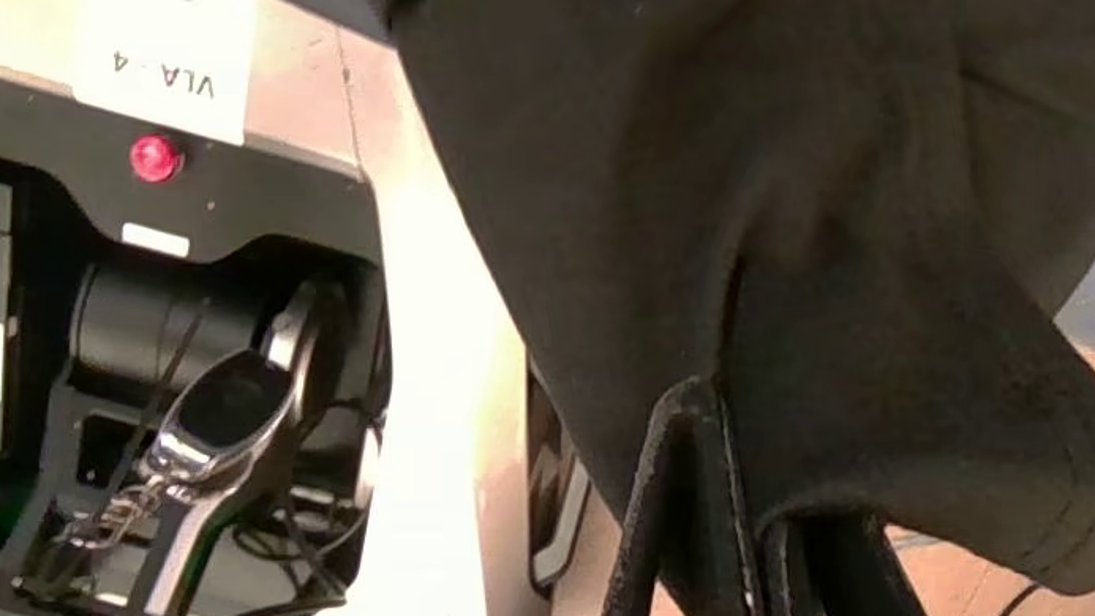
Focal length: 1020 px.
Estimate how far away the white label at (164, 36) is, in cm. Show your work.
Actual span ~ 9.9 cm
Edges: (78, 14), (250, 58)
Span in the image = sqrt((250 - 78)**2 + (58 - 14)**2) = 178 px
Distance = focal length * actual span / span in the image = 1020 * 9.9 / 178 = 56.7 cm
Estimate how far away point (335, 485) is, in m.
0.662
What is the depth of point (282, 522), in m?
0.675
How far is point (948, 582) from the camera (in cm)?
90.0
